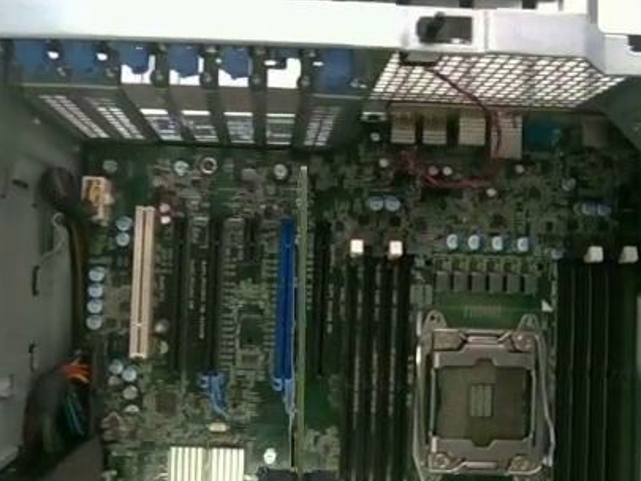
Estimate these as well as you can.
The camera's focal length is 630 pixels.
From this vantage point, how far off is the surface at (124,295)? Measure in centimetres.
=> roughly 35.4 centimeters
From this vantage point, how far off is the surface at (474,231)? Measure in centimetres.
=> roughly 37.5 centimeters
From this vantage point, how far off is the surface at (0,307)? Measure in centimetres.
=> roughly 25.5 centimeters
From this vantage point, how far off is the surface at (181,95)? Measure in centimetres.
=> roughly 27.0 centimeters
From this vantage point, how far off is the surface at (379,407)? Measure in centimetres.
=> roughly 36.1 centimeters
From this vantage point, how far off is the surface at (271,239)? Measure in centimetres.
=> roughly 36.4 centimeters
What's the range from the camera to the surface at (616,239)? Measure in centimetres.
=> roughly 38.1 centimeters
